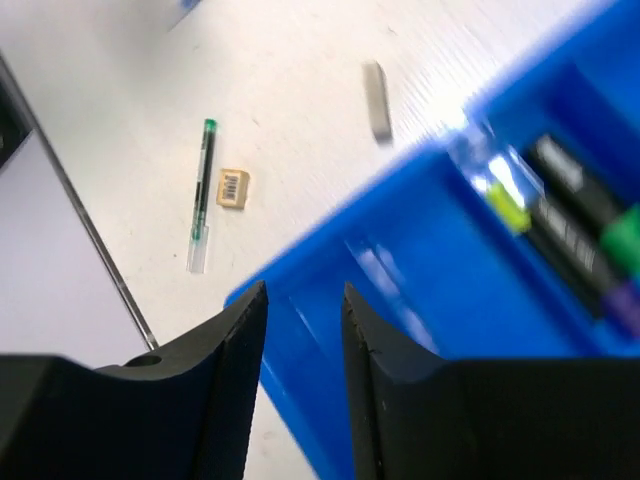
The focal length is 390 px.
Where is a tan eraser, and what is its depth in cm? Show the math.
Location: (234, 180)
Edge pixels: (229, 207), (235, 169)
Size in pixels = sqrt((235 - 229)**2 + (207 - 169)**2) = 38 px
True size ~ 3.4 cm
Depth = focal length * true size / size in pixels = 390 * 3.4 / 38 = 34.9 cm
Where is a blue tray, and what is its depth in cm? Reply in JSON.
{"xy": [418, 244], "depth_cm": 29.2}
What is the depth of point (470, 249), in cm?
27.9
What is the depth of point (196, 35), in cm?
37.2
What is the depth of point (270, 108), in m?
0.343
